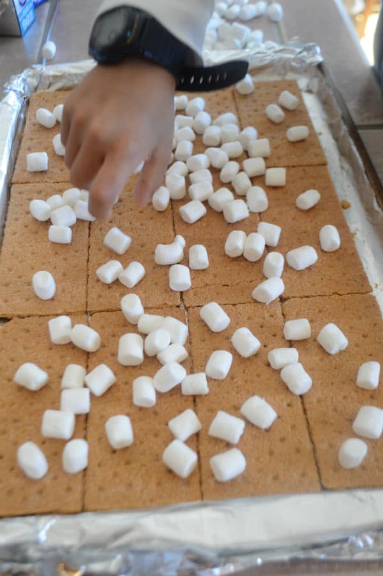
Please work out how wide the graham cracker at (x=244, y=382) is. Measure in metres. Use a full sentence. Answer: The estimated width of the graham cracker at (x=244, y=382) is 0.052 metres.
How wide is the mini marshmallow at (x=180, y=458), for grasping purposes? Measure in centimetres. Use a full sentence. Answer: The mini marshmallow at (x=180, y=458) measures 1.5 centimetres across.
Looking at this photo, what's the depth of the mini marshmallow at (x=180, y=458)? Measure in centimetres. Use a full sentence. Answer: The mini marshmallow at (x=180, y=458) lies at roughly 41.1 centimetres from the camera.
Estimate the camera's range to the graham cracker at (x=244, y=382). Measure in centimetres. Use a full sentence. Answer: From where the picture was taken, the graham cracker at (x=244, y=382) is about 44.6 centimetres away.
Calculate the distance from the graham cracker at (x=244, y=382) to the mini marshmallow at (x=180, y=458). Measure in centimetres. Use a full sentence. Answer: A straight line from the graham cracker at (x=244, y=382) to the mini marshmallow at (x=180, y=458) would be 5.9 centimetres long.
